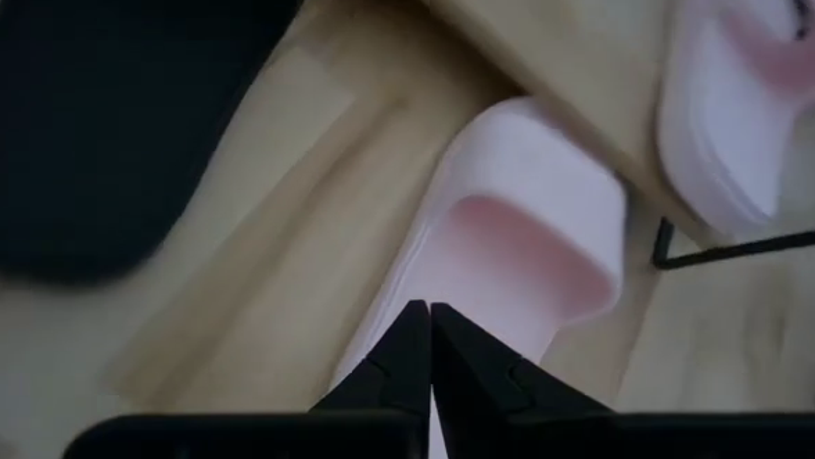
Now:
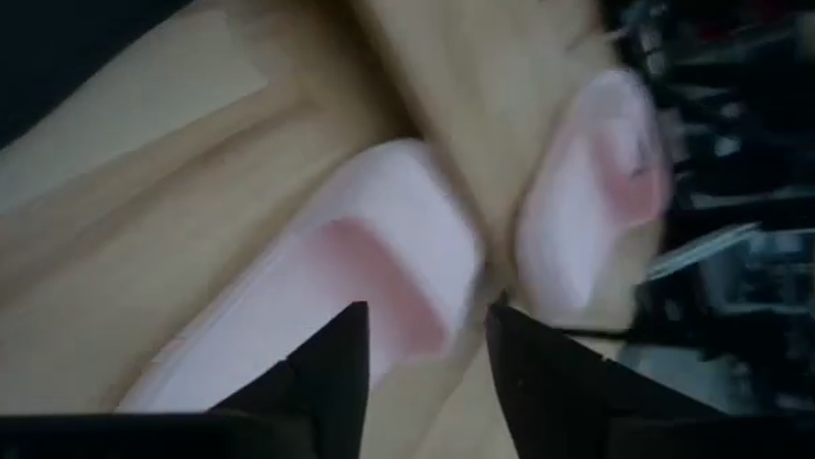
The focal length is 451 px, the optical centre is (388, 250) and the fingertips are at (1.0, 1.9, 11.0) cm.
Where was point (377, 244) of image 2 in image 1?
[512, 210]
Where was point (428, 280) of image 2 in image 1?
[574, 234]
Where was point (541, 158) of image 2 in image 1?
[664, 62]
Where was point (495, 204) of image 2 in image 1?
[624, 130]
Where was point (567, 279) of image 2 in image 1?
[737, 187]
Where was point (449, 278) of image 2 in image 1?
[596, 226]
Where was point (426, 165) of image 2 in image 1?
[535, 117]
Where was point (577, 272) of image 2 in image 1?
[748, 177]
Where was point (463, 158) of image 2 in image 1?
[574, 96]
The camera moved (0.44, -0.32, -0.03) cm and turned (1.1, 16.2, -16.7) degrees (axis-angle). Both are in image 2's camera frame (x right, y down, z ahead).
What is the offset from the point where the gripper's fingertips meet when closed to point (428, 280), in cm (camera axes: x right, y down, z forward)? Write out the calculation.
Match in image 1: (574, 234)
Lens distortion: small
Without the rotation = (574, 234) rotated by (-1.1, -16.2, 16.7) degrees = (435, 276)
Shift in x = 435 - 428 = 7 px, too small to triangulate
Depth: about 22.3 cm
Right of the camera = (x - centre x) * depth / focal length = (428 - 388) * 22.3 / 451 = 2.0 cm
Down from the camera = (y - centre y) * depth / focal length = (280 - 250) * 22.3 / 451 = 1.5 cm
Offset = (right, down, depth) - fingertips = (2.0, 1.5, 22.3) - (1.0, 1.9, 11.0) = (1.0, -0.4, 11.3) cm
Between the fingers? no
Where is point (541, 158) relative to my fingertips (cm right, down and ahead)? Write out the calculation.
Match in image 1: (664, 62)
Lens distortion: small
Without the rotation = (664, 62) rotated by (-1.1, -16.2, 16.7) degrees = (545, 154)
Shift in x = 545 - 541 = 4 px, too small to triangulate
Depth: about 33.7 cm
Right of the camera = (x - centre x) * depth / focal length = (541 - 388) * 33.7 / 451 = 11.4 cm
Down from the camera = (y - centre y) * depth / focal length = (158 - 250) * 33.7 / 451 = -6.9 cm
Offset = (right, down, depth) - fingertips = (11.4, -6.9, 33.7) - (1.0, 1.9, 11.0) = (10.4, -8.8, 22.7) cm
Between the fingers? no
